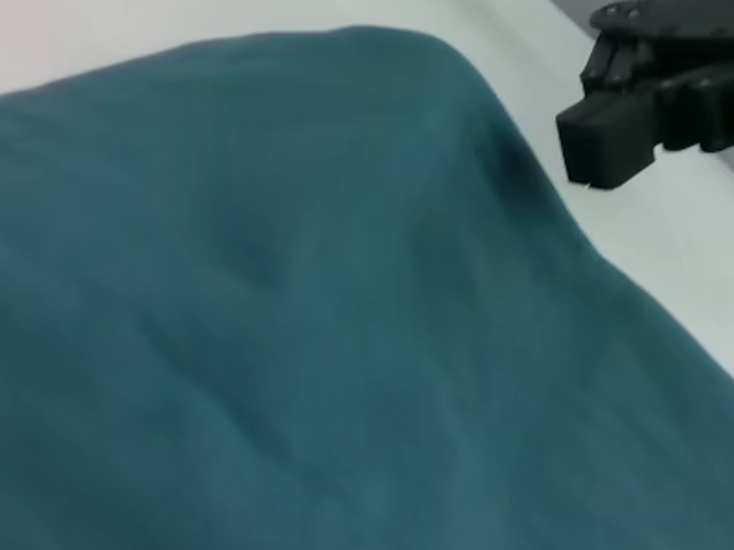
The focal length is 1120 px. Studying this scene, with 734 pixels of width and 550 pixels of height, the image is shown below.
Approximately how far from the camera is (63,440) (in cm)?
21.4

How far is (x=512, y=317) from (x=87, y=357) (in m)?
0.123

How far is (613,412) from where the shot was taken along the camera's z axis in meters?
0.303

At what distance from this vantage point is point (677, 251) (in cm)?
53.6

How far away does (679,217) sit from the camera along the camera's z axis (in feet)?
1.877

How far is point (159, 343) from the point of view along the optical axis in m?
0.243

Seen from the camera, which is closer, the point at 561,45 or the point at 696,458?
the point at 696,458

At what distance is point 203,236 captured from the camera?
10.61 inches

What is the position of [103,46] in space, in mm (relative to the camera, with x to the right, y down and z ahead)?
(-79, -69, 342)

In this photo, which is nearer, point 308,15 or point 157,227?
point 157,227

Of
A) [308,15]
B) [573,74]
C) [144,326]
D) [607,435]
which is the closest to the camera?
[144,326]

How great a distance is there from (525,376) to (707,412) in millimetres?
58

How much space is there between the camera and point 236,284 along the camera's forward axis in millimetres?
262

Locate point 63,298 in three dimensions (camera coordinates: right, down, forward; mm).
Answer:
(-65, 5, 239)

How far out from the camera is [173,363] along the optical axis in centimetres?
23.9

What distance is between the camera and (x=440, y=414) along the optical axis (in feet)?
0.891

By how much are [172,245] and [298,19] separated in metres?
0.205

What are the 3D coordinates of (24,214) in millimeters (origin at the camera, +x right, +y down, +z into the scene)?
(-76, -13, 252)

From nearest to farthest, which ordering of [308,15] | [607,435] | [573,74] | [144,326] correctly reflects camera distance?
[144,326]
[607,435]
[308,15]
[573,74]

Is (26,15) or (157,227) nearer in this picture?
(157,227)

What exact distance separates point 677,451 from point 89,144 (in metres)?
0.175

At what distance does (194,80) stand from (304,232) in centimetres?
6.3

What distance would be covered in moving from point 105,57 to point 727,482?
0.711 ft
